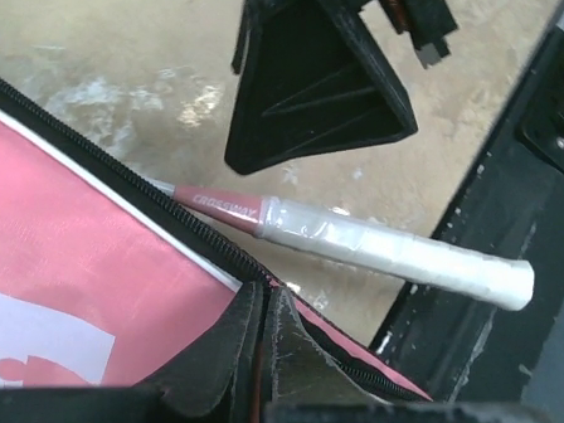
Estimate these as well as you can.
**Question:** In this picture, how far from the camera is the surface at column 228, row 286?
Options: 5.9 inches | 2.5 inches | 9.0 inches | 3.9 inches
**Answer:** 5.9 inches

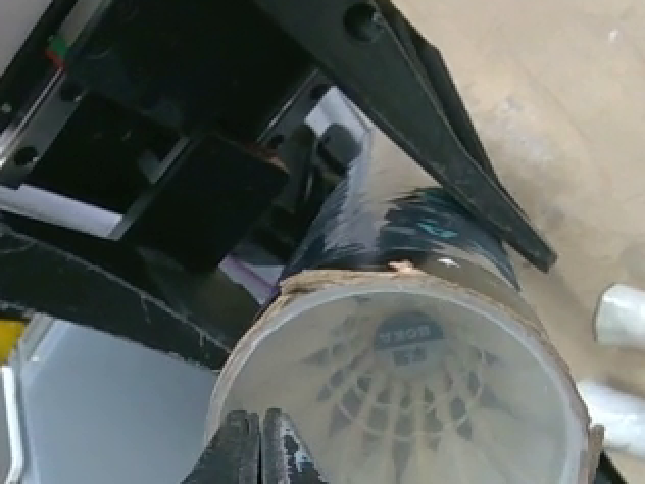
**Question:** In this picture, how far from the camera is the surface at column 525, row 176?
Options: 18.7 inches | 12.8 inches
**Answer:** 18.7 inches

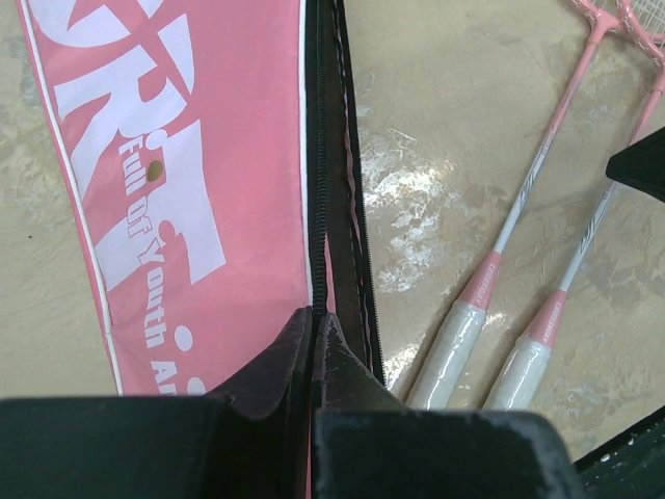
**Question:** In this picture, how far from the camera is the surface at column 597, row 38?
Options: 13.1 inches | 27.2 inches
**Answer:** 13.1 inches

